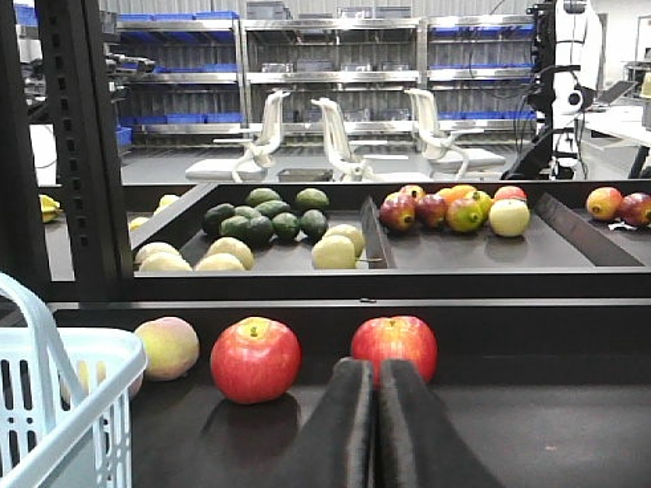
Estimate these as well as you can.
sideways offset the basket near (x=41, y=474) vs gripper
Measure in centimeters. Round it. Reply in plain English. Measured left/right from the fingertips, the basket near (x=41, y=474) sits 19 cm to the left.
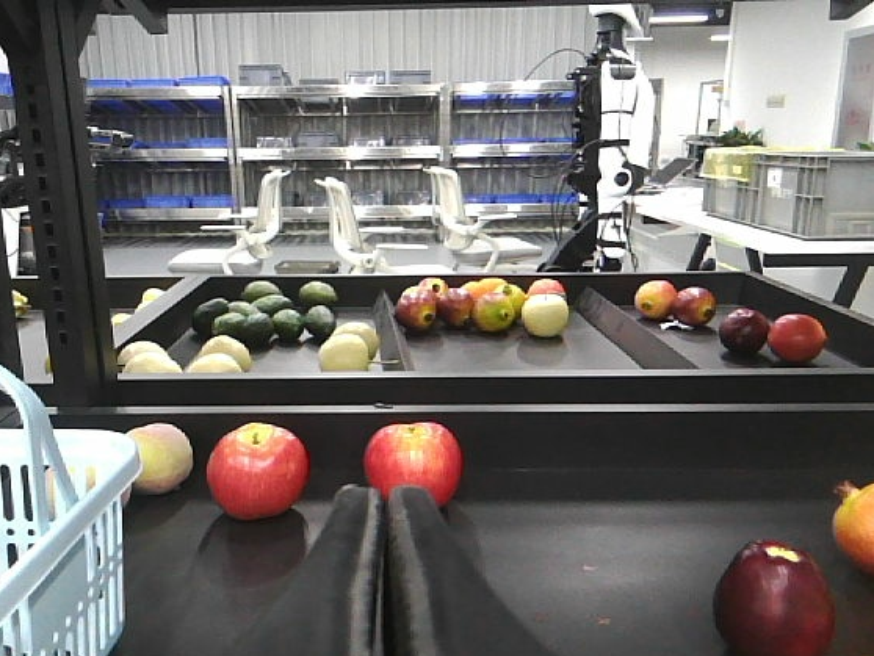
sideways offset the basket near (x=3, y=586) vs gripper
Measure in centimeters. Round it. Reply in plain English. Measured left/right from the fingertips, the basket near (x=3, y=586) sits 19 cm to the left.
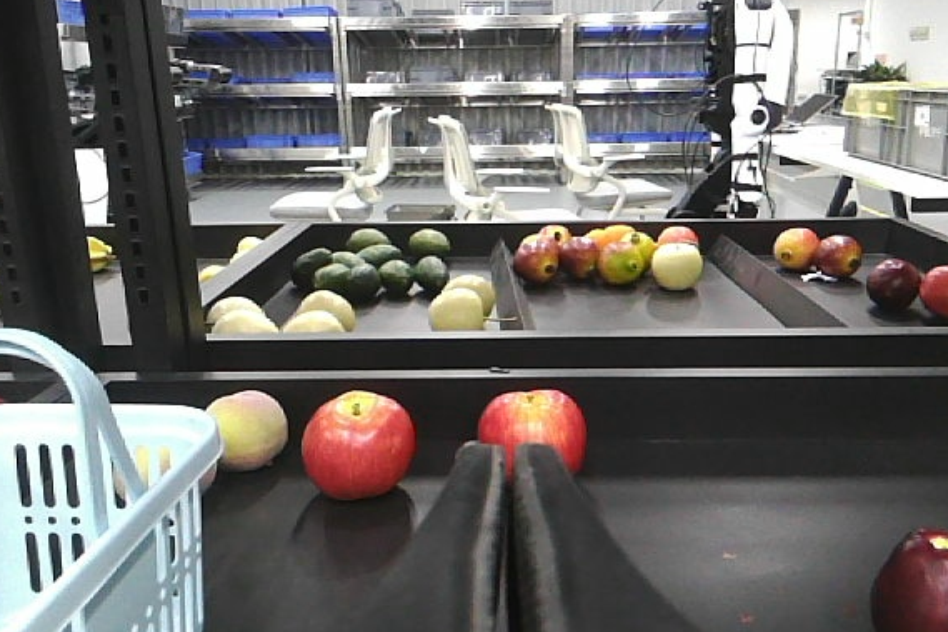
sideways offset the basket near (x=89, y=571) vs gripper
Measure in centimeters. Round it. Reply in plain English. Measured left/right from the fingertips, the basket near (x=89, y=571) sits 19 cm to the left.
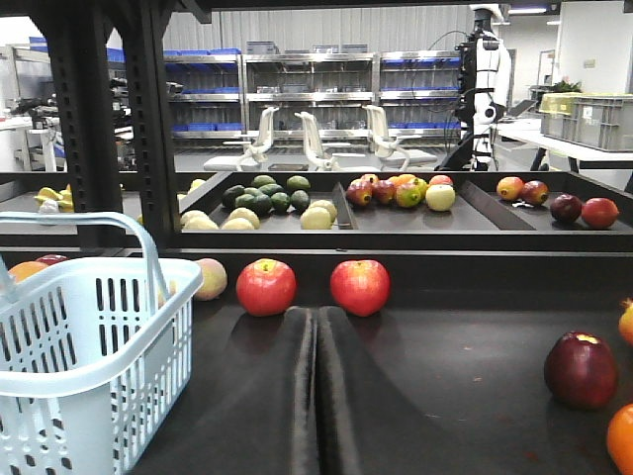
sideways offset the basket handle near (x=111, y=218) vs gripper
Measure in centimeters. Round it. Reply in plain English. Measured left/right from the fingertips, the basket handle near (x=111, y=218) sits 19 cm to the left.
